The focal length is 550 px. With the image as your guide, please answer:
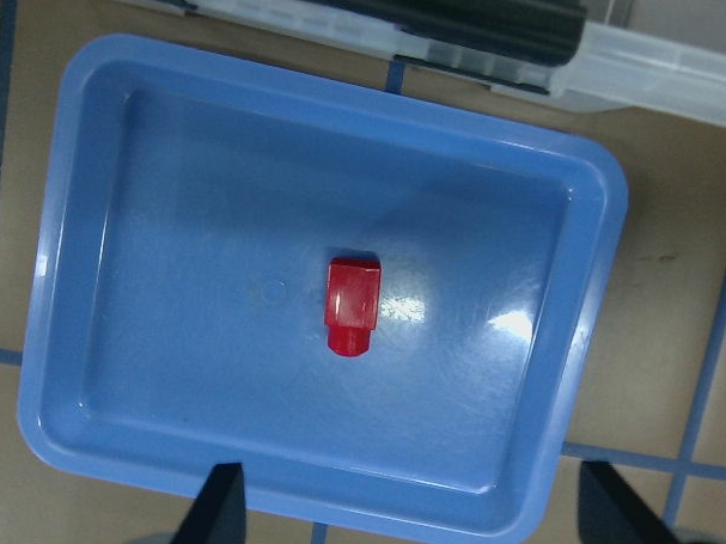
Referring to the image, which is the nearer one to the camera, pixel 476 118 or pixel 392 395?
pixel 476 118

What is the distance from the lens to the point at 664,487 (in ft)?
1.238

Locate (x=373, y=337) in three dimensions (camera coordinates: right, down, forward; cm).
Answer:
(0.7, 4.3, 36.2)

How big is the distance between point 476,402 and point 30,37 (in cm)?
36.0

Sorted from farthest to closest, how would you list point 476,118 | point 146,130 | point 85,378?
point 85,378 → point 146,130 → point 476,118

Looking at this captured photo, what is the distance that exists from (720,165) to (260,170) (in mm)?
291

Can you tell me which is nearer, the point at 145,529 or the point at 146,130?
the point at 146,130

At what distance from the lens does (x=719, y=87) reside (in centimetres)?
17.8

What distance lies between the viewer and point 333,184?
1.137 feet

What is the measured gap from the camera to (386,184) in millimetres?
347

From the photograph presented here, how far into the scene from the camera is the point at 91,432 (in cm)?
36.2

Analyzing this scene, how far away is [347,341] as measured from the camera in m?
0.335

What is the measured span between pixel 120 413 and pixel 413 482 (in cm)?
20.1

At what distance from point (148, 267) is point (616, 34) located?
0.292 m

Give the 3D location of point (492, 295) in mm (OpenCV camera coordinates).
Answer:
(84, 16, 358)

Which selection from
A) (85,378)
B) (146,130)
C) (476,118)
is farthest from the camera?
(85,378)

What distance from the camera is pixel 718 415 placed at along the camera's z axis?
370mm

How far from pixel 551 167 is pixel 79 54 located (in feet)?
0.912

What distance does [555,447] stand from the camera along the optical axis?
0.346 meters

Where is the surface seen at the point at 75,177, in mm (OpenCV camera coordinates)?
(-168, -55, 326)

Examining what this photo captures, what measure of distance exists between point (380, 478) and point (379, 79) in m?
0.260

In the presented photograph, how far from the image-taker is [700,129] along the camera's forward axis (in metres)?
0.341
